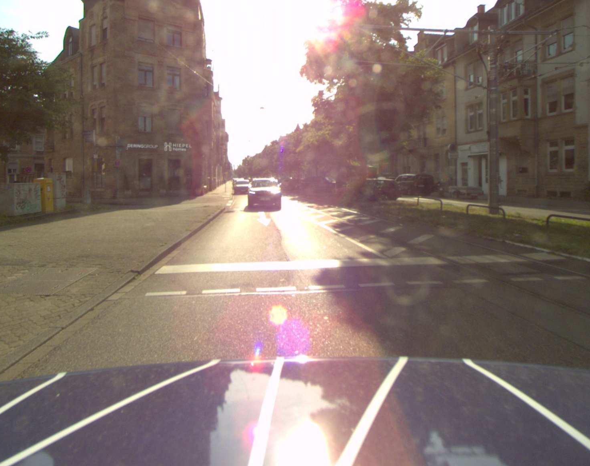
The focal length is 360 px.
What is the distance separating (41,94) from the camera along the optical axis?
501 inches

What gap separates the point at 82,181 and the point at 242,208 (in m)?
18.0

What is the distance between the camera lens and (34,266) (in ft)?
21.2

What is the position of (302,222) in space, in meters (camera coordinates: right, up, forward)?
(0.24, 0.48, 14.05)

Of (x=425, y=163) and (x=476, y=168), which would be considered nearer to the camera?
(x=476, y=168)

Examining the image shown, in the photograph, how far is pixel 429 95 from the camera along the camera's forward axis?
60.2ft

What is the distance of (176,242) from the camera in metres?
8.67

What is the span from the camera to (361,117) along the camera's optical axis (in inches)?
738

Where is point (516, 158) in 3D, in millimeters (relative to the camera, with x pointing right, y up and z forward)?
(15294, 5264, 25369)

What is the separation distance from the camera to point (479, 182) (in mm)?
29855

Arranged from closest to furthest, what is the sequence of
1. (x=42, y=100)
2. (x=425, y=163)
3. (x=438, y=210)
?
1. (x=42, y=100)
2. (x=438, y=210)
3. (x=425, y=163)

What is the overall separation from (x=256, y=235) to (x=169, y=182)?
20.8 metres

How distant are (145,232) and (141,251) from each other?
8.90 ft

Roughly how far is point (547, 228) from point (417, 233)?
12.6 ft

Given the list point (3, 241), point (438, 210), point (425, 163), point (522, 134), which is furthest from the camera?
point (425, 163)

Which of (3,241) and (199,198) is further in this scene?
(199,198)

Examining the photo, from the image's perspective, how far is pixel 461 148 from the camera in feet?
102

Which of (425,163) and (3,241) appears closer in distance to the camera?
(3,241)

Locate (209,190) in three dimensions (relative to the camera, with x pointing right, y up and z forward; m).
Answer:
(-8.78, 4.42, 36.51)

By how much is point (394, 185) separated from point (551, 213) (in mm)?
7499

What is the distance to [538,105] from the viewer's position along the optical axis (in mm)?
22903

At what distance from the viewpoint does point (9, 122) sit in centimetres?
1307

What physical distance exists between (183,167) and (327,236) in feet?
72.7
